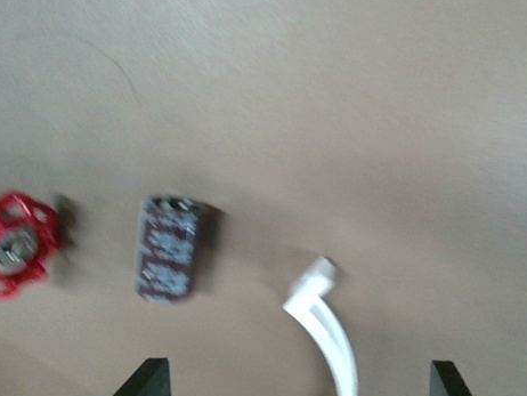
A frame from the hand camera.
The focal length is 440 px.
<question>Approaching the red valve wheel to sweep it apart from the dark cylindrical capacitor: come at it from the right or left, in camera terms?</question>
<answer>right</answer>
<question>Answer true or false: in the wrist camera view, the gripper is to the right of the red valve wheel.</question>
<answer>true</answer>
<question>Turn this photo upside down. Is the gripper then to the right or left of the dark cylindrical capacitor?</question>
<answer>left</answer>
